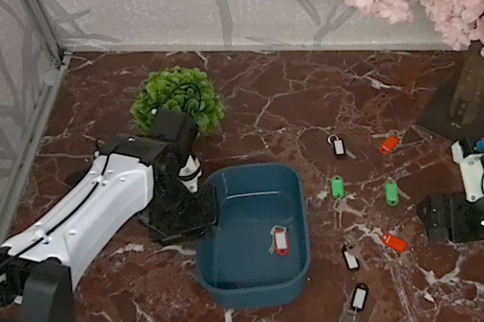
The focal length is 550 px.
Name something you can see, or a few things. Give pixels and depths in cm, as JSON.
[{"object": "brown tree trunk", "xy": [464, 108], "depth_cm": 105.4}]
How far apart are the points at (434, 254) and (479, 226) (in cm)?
21.3
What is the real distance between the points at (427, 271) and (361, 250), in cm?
11.2
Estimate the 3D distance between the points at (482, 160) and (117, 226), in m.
0.439
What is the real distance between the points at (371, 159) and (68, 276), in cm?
68.5
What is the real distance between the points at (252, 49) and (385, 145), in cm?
37.9
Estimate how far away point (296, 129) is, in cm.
109.9
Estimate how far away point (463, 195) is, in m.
0.766
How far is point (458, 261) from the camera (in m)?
0.922
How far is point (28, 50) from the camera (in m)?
1.182
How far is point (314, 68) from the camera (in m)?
1.202
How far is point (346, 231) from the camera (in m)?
0.959
